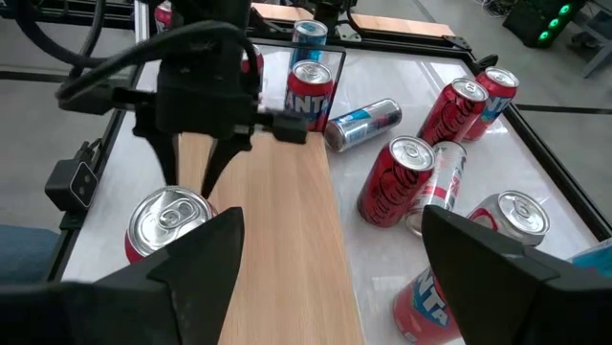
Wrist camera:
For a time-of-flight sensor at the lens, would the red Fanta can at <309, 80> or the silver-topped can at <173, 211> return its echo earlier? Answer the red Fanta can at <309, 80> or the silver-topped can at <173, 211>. The silver-topped can.
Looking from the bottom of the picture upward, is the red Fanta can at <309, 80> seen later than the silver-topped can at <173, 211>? Yes.
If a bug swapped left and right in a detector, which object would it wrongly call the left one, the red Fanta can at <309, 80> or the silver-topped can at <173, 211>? The red Fanta can.
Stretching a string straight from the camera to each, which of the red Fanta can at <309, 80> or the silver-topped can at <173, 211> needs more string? The red Fanta can.
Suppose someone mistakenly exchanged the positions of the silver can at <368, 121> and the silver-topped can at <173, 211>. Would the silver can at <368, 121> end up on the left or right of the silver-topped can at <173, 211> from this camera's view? Left.
